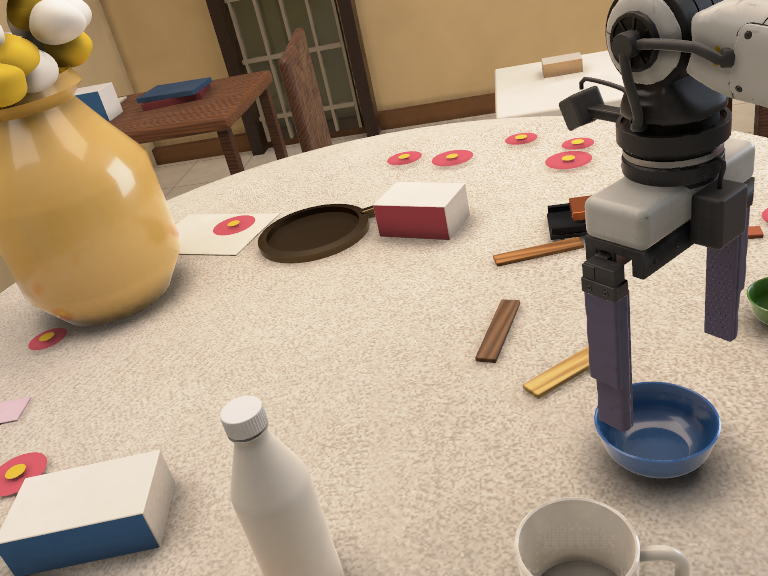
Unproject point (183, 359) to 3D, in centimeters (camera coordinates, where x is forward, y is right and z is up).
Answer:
(100.5, -28.0, -10.0)

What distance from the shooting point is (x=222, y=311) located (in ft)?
3.612

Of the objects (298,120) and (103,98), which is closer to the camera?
(298,120)

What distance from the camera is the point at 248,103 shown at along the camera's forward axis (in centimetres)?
249.1

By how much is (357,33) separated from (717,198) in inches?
143.04

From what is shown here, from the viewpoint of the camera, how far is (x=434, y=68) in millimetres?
4021

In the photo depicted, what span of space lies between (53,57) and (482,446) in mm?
814

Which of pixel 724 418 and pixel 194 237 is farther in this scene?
pixel 194 237

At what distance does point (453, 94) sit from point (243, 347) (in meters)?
3.355

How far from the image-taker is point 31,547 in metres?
0.698

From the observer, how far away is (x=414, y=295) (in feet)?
3.374

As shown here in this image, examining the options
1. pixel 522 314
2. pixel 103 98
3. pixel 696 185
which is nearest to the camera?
pixel 696 185

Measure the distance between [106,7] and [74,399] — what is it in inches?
146.77

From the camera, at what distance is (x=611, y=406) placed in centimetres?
52.4

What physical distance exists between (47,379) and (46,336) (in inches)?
4.82

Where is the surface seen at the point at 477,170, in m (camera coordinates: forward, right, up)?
(1.376, 0.179, 0.225)

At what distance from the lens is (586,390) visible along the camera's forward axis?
786 millimetres

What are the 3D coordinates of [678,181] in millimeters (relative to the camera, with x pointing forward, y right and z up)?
(453, 186, 67)

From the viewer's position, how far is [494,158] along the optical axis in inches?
55.55

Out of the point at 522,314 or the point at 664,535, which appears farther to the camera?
the point at 522,314

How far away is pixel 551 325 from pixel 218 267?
0.604 metres

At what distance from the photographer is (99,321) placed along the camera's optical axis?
3.715 ft

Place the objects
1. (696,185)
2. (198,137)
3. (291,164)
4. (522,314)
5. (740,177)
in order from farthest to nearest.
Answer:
(198,137)
(291,164)
(522,314)
(740,177)
(696,185)
